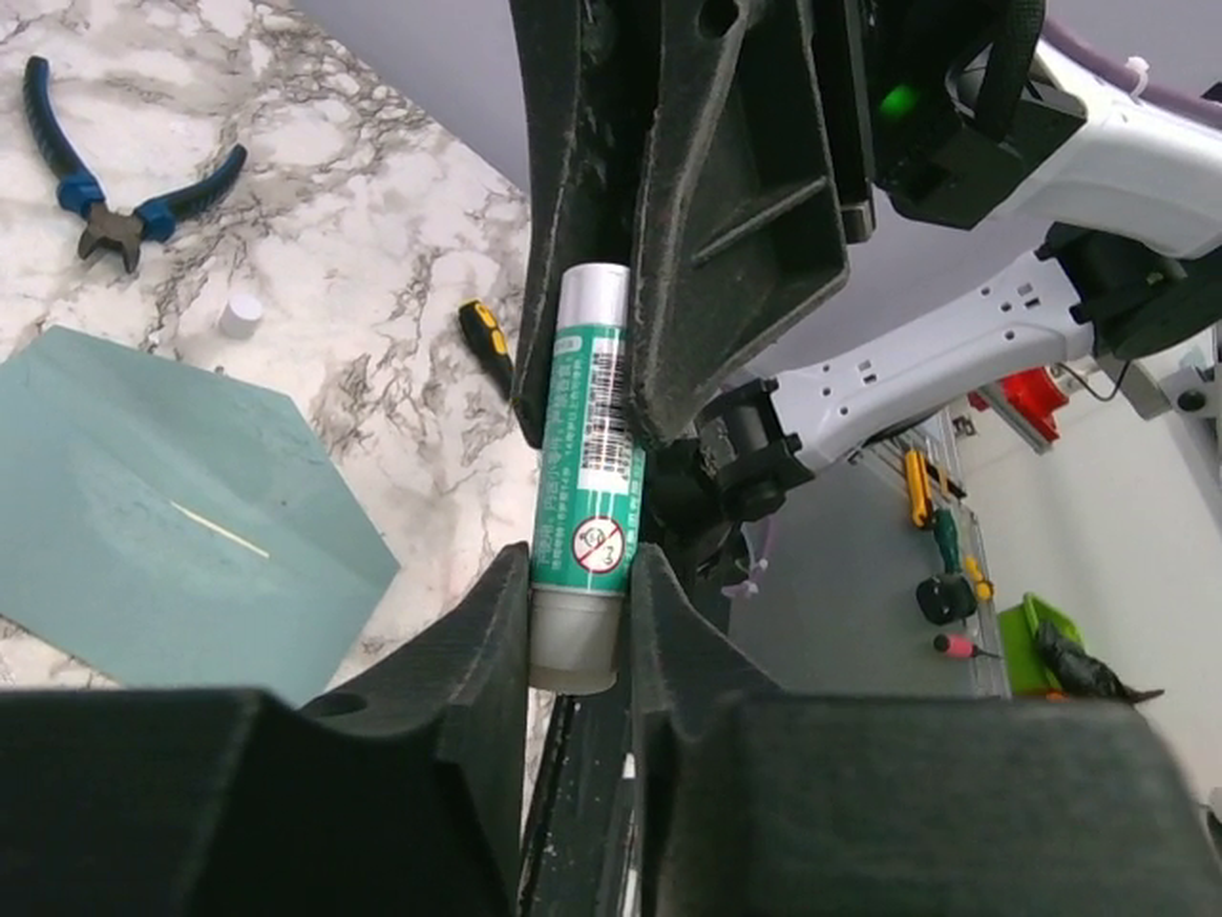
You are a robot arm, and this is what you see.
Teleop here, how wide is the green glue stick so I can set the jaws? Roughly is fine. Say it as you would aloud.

Two centimetres.

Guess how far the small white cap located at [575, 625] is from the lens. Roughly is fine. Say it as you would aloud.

Thirteen centimetres.

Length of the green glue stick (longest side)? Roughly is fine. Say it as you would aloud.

Eight centimetres.

